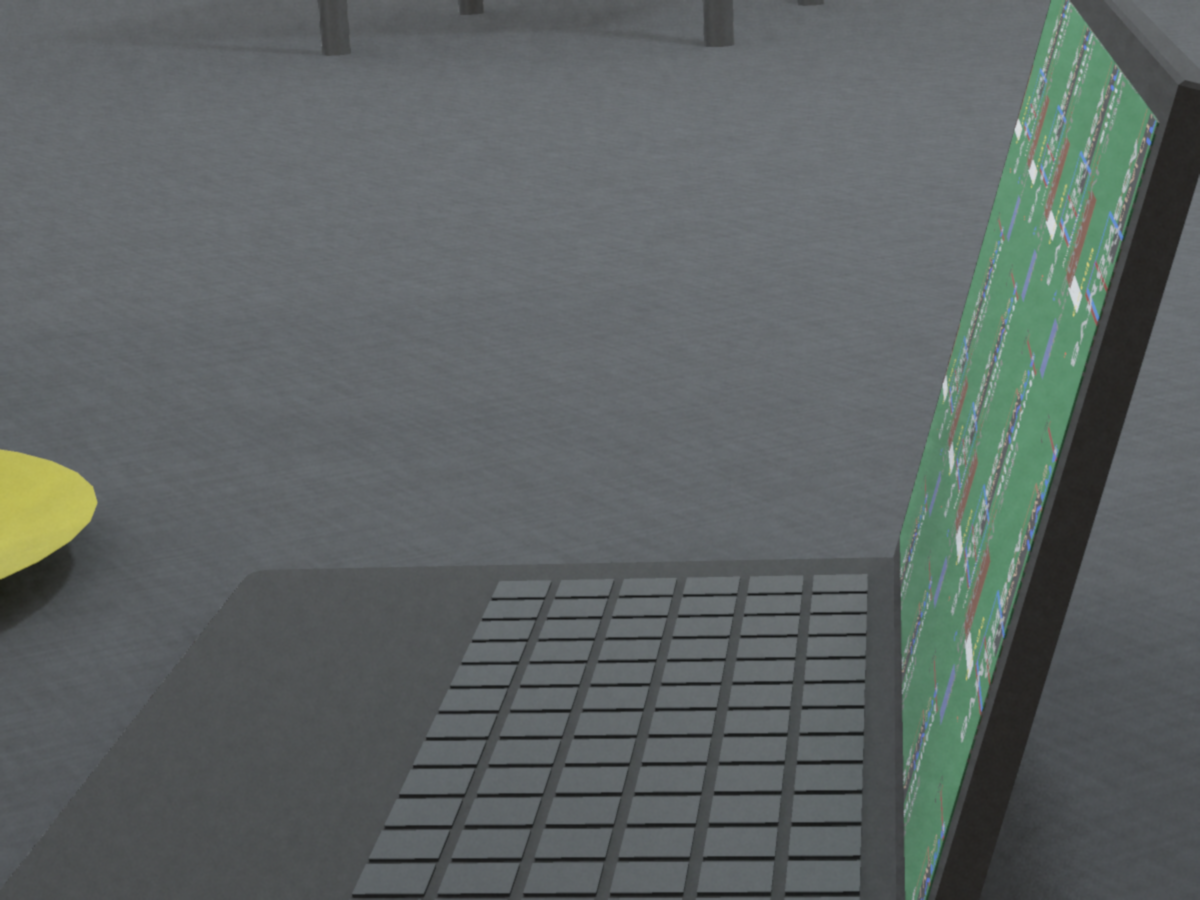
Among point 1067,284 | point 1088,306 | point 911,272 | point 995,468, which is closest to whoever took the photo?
point 1088,306

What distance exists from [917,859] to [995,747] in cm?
5.7

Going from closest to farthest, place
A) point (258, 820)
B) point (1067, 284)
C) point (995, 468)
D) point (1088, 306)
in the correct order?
point (1088, 306) < point (1067, 284) < point (995, 468) < point (258, 820)

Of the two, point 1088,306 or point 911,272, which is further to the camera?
point 911,272

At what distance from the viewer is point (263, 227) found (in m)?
1.528

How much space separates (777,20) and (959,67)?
49.5 centimetres

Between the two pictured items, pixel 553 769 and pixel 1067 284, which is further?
pixel 553 769

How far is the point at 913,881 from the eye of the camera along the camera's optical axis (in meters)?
0.529

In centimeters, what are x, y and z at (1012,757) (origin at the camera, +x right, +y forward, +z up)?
(7.7, 48.3, -5.7)

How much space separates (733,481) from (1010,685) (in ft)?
1.487

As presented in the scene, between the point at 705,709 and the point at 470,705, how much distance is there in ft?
0.204

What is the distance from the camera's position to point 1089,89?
0.581 metres

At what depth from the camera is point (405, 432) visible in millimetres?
1028

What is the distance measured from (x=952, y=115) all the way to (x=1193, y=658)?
1.153 m

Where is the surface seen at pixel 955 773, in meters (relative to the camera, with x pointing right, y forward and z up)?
(0.069, 0.506, -0.063)

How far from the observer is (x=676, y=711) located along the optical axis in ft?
2.208

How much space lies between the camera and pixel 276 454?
3.296ft

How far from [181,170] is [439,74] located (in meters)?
0.533

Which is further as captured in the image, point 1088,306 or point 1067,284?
point 1067,284

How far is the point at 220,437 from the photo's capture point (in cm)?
103.6

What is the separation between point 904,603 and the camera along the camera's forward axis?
2.330 feet

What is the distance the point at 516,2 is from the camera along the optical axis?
295.4 centimetres

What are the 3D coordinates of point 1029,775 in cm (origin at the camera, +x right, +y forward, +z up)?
(10.7, 65.0, -8.1)
